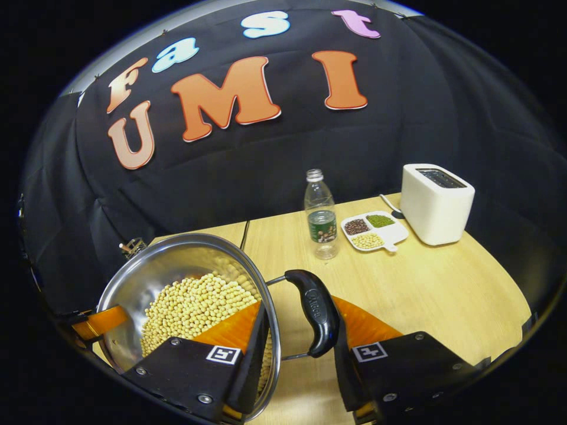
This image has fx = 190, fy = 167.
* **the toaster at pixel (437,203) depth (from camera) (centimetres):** 28.8
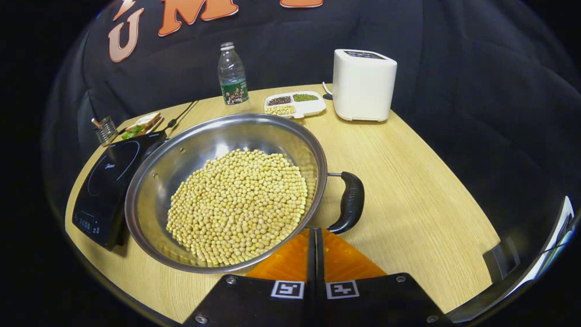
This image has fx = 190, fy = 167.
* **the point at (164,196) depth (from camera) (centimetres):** 23.8
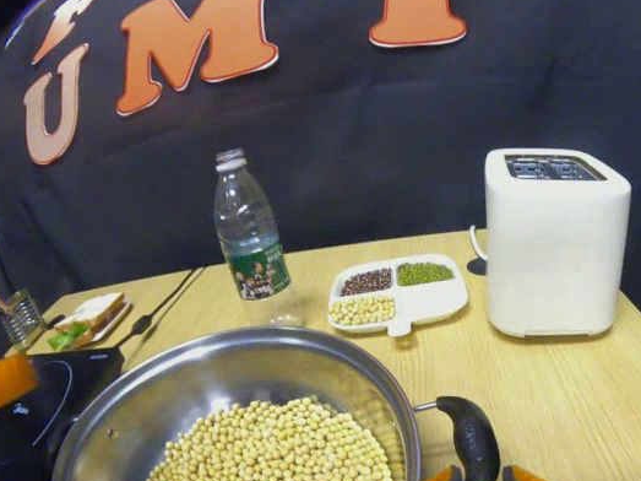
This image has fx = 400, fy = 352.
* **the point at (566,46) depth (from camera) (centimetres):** 51.1
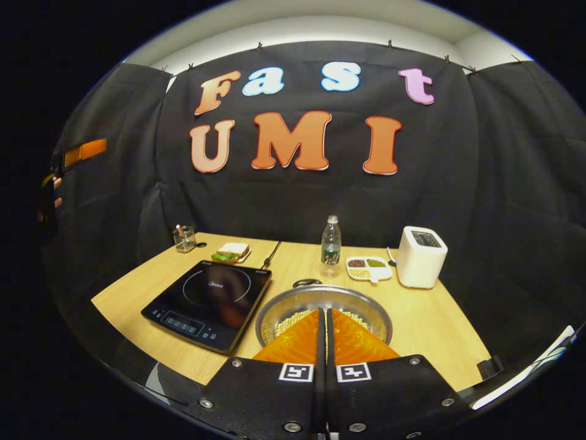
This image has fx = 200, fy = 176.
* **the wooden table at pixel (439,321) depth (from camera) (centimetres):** 32.7
